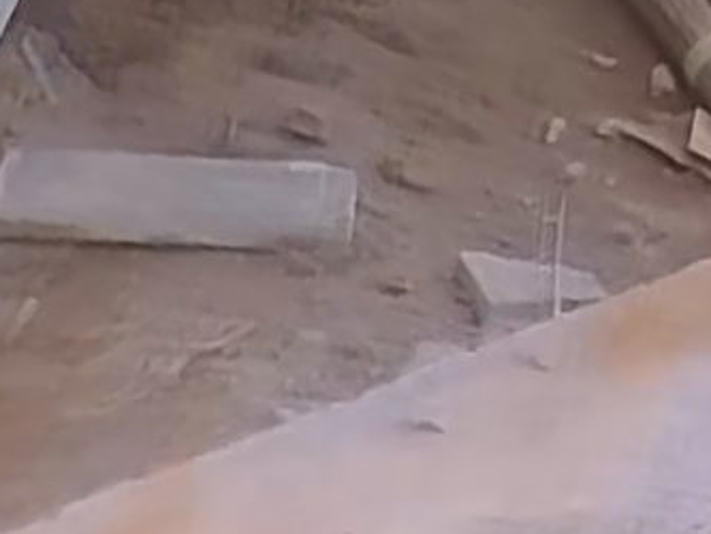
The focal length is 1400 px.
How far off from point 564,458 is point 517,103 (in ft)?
1.381

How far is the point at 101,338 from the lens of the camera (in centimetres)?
74.9

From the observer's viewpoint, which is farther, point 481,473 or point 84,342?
point 84,342

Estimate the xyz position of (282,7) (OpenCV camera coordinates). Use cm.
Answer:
(-5.0, -18.1, 98.8)

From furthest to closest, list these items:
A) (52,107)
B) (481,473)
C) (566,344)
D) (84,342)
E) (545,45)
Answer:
(545,45), (52,107), (84,342), (566,344), (481,473)

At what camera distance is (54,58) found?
0.922 m

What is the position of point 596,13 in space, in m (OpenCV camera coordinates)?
(0.179, -0.188, 1.031)

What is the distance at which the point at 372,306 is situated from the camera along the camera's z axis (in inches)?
29.90

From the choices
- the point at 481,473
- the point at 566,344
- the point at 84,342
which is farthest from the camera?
the point at 84,342

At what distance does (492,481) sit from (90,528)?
6.66 inches

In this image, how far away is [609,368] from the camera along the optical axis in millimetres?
655

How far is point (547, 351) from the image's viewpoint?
2.167ft

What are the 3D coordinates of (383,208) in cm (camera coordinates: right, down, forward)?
(1.7, -3.6, 85.7)

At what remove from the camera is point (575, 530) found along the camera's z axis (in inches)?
22.89

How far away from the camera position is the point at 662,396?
641mm

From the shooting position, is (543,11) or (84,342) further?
(543,11)

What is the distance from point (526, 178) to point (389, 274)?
15.8 centimetres

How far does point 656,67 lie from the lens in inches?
39.52

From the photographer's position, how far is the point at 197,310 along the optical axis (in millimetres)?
766

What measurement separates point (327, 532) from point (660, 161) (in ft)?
1.440

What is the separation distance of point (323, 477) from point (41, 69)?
16.90 inches

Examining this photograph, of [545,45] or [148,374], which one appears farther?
[545,45]

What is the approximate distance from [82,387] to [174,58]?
307mm
